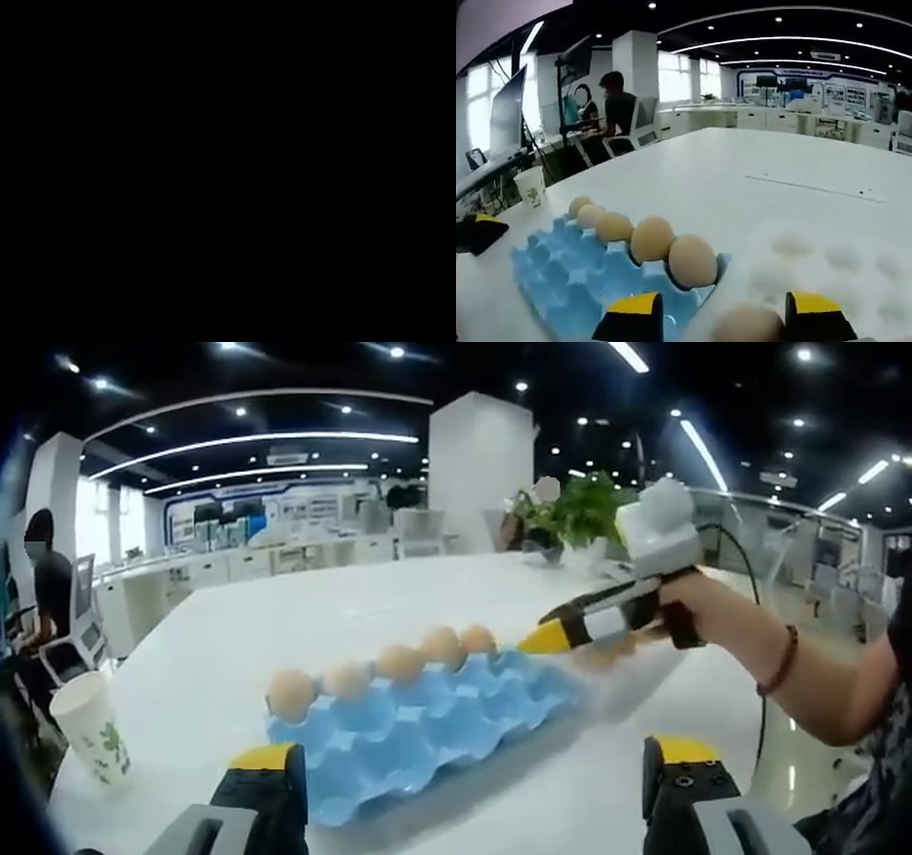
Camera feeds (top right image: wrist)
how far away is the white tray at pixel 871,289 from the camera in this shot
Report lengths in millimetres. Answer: About 95 mm.
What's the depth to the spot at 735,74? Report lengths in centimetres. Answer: About 630.4 cm.
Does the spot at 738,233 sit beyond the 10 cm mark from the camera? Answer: Yes.
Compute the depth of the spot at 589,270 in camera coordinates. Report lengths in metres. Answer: About 0.161 m.
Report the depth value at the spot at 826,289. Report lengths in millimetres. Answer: About 111 mm.
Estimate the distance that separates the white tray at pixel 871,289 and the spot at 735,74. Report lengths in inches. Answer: About 282.5 in.
